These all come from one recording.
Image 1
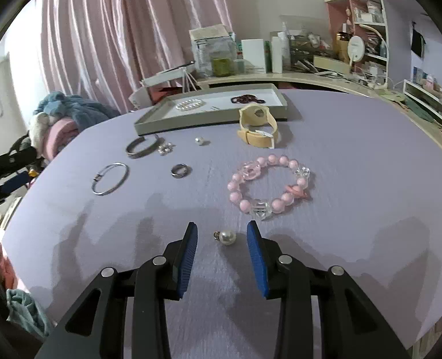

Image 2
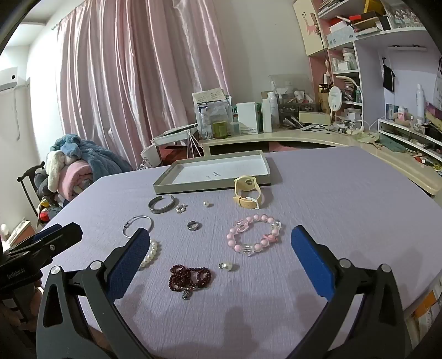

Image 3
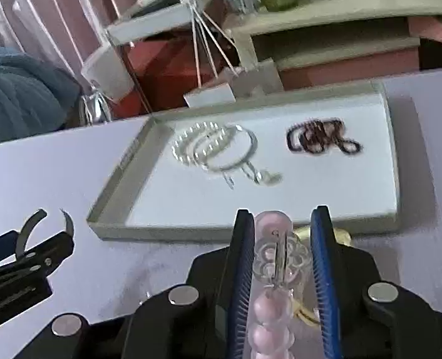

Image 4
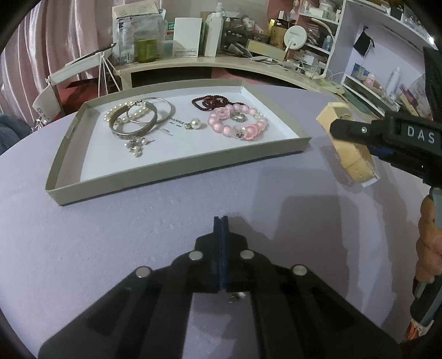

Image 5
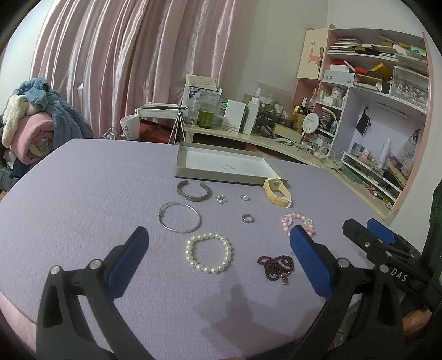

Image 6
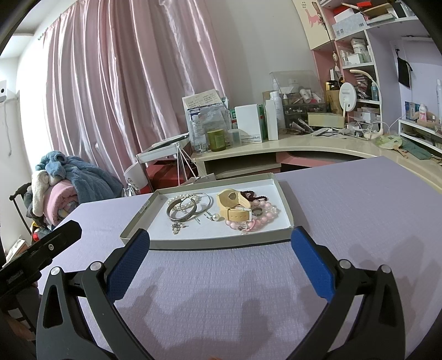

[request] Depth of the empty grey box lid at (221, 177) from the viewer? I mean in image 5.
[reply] About 401 mm
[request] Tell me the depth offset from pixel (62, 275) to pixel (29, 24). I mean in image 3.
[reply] About 815 mm
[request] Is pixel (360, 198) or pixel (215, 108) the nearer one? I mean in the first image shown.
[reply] Pixel (360, 198)
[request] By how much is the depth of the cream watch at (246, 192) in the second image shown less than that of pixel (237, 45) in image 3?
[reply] 378 mm
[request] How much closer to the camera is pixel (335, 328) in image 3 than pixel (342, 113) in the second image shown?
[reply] 775 mm
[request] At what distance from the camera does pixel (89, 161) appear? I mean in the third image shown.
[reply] About 527 mm
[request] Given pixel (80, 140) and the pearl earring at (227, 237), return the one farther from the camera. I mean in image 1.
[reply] Pixel (80, 140)
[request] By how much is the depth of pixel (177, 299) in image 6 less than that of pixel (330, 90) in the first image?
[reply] 424 mm
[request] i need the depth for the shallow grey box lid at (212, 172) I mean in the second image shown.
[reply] About 505 mm
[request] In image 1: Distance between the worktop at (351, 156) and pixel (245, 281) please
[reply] About 207 mm
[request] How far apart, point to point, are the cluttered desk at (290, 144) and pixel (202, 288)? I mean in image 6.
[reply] About 678 mm
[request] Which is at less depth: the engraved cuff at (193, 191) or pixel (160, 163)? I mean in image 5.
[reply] The engraved cuff at (193, 191)
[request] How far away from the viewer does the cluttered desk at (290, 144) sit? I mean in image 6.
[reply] About 698 mm
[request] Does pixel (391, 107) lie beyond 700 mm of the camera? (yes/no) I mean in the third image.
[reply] No
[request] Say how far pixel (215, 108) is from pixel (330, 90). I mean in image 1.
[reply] About 590 mm
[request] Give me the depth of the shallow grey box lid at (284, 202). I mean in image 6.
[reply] About 279 mm
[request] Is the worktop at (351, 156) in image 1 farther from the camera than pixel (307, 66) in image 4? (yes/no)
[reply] No
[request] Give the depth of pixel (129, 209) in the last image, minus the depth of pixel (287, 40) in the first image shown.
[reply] -316 mm
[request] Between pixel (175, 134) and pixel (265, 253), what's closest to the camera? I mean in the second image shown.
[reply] Pixel (265, 253)
